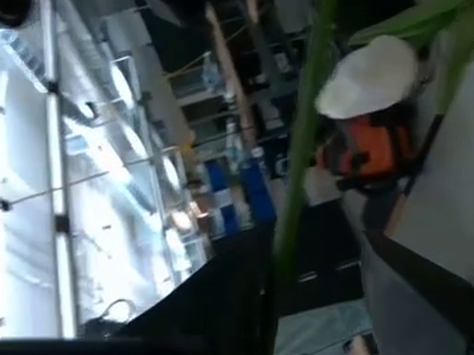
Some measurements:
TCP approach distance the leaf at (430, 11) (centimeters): 13
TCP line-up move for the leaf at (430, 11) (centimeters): right 7; up 6
